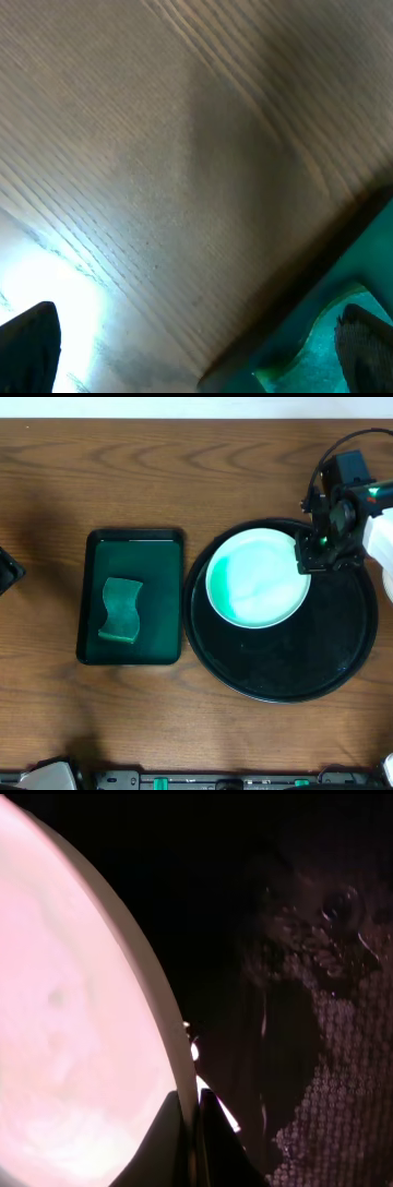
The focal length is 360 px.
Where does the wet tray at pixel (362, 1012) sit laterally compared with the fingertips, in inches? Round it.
3 inches right.
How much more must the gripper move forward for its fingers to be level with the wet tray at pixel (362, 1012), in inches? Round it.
About 3 inches.
